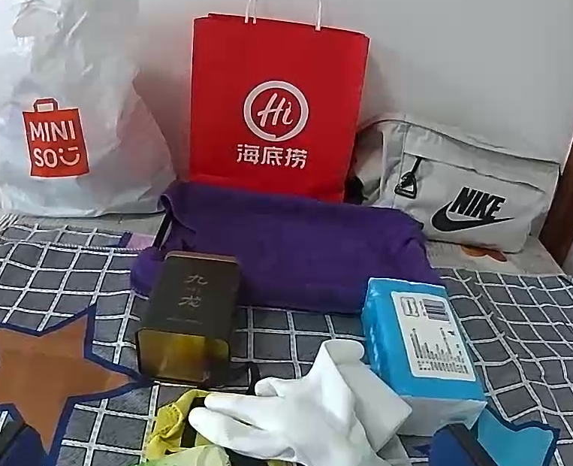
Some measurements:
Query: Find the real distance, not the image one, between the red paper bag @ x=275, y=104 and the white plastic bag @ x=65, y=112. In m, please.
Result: 0.268 m.
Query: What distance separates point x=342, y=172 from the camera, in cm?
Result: 65.7 cm.
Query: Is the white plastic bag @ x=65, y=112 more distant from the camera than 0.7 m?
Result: No.
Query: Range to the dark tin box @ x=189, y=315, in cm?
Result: 37.4 cm.
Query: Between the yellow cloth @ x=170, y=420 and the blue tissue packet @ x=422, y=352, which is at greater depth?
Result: The blue tissue packet.
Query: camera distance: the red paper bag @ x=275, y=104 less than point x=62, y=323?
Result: No.
